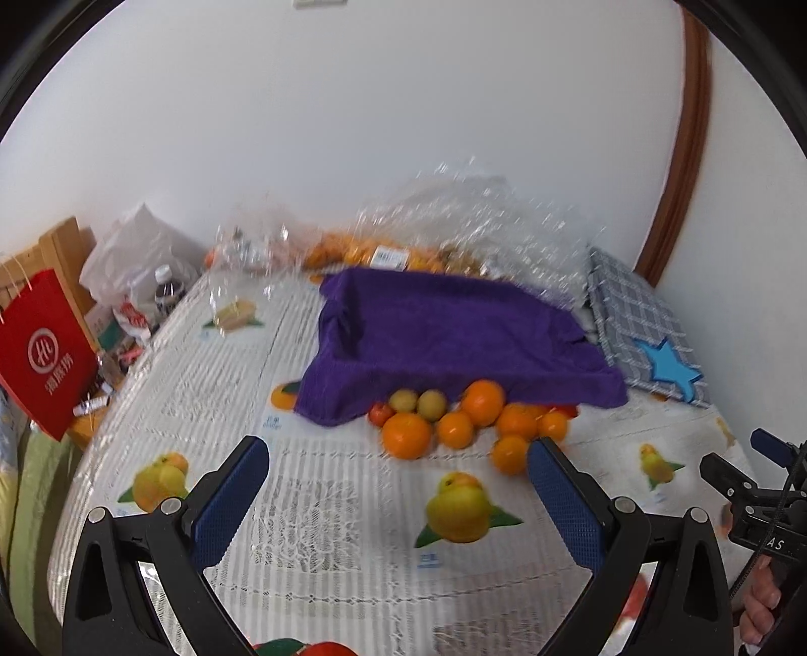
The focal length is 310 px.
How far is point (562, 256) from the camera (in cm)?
44.4
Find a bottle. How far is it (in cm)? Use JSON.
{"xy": [169, 292], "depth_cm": 40.6}
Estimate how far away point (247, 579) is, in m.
0.150
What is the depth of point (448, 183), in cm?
49.3
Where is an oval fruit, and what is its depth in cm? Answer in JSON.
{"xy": [404, 433], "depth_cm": 23.5}
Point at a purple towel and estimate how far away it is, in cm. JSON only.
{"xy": [393, 331], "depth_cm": 37.3}
